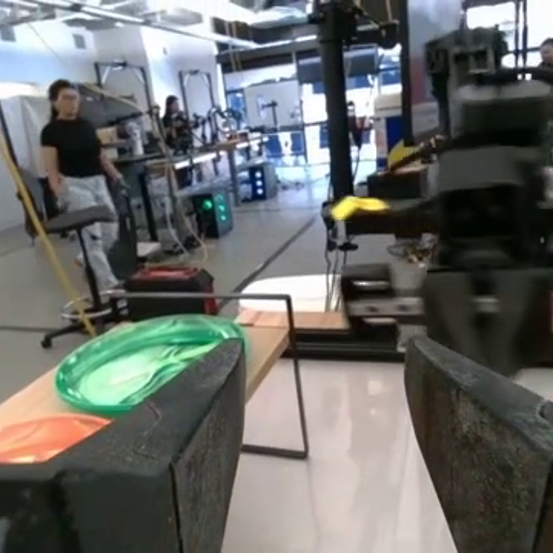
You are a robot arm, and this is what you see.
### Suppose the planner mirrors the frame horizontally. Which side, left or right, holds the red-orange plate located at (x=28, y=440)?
Right

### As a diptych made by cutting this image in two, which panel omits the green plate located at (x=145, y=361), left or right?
Right

